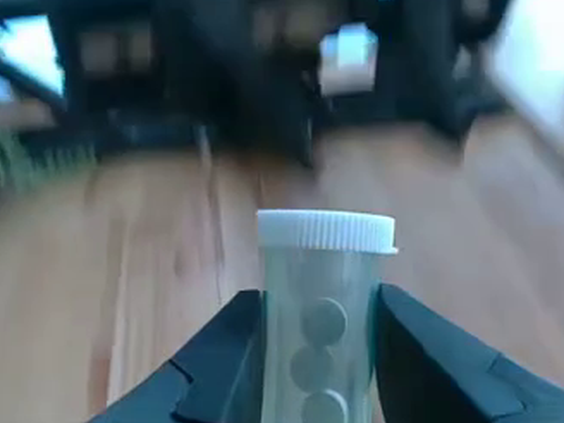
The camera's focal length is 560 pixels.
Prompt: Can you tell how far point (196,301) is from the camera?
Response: about 435 mm

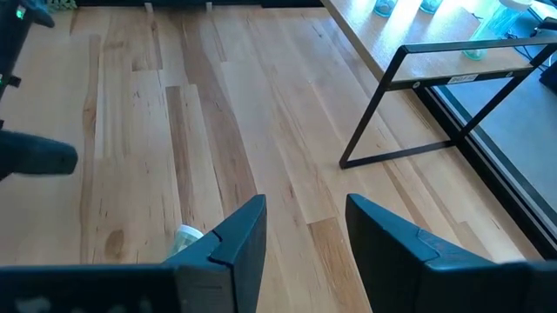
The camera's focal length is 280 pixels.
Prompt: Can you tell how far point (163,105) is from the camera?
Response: about 386 mm

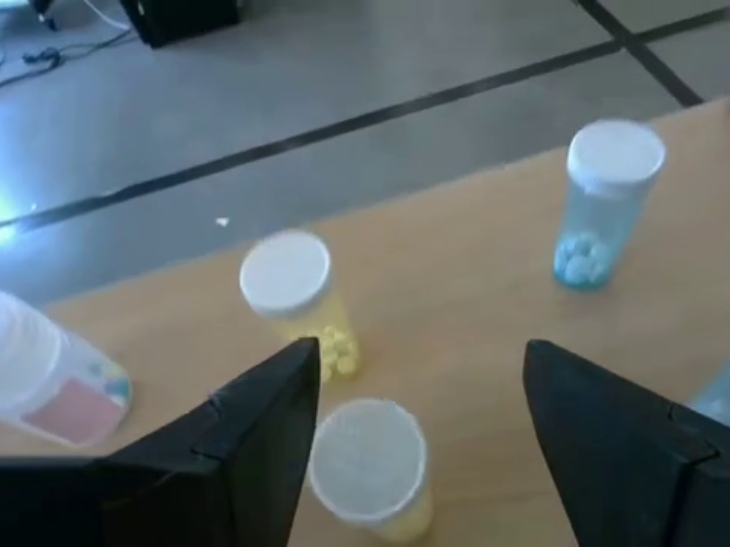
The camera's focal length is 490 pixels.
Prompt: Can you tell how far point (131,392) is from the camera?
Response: about 198 mm

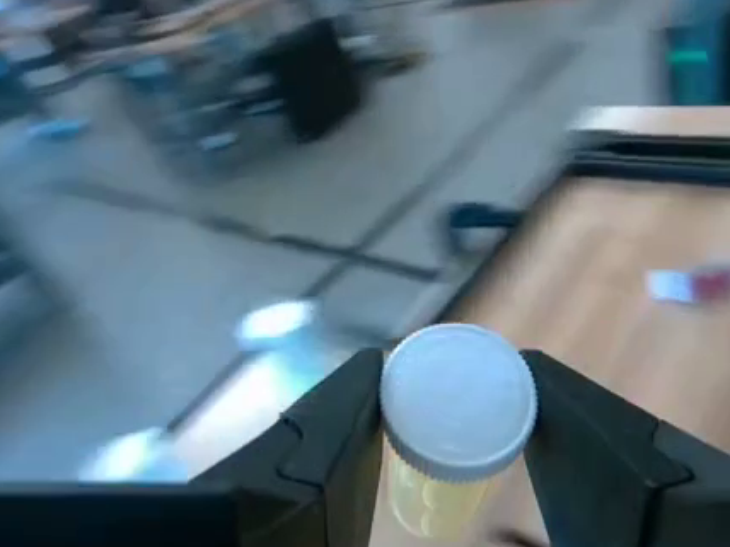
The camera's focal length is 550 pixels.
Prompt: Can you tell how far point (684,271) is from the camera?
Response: about 485 mm

